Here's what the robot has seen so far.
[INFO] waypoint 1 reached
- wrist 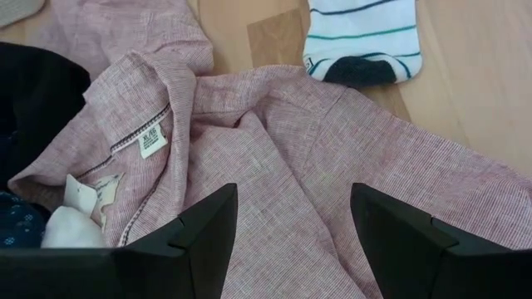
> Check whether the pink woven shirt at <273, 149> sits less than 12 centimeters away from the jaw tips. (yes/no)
yes
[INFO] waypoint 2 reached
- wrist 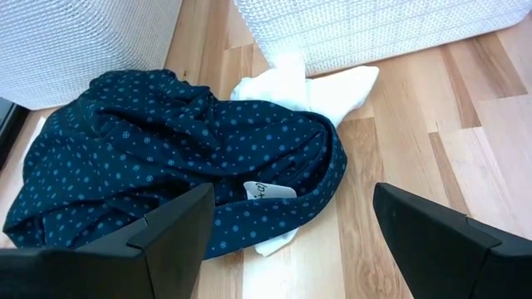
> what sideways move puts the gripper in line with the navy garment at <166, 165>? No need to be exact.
9 centimeters to the left
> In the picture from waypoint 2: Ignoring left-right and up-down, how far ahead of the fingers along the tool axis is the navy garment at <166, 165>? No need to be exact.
roughly 9 centimeters
